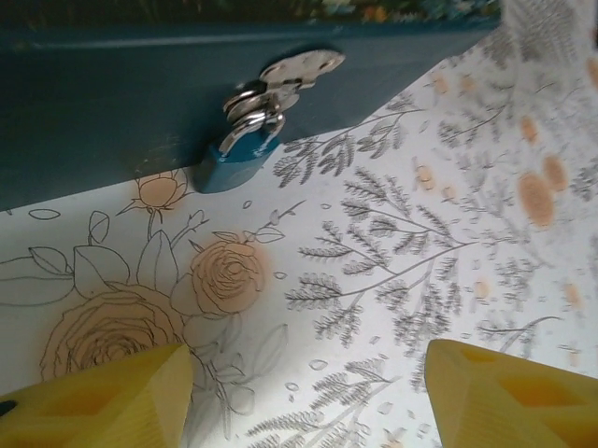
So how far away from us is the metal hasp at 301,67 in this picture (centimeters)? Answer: Around 8.4 cm
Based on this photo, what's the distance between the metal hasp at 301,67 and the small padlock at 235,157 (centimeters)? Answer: Around 4.0 cm
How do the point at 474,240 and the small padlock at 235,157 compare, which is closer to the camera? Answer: The small padlock at 235,157
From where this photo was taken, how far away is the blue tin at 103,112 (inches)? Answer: Around 2.8 in
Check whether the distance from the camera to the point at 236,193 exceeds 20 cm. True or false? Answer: False
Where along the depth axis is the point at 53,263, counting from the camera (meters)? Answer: Around 0.105 m
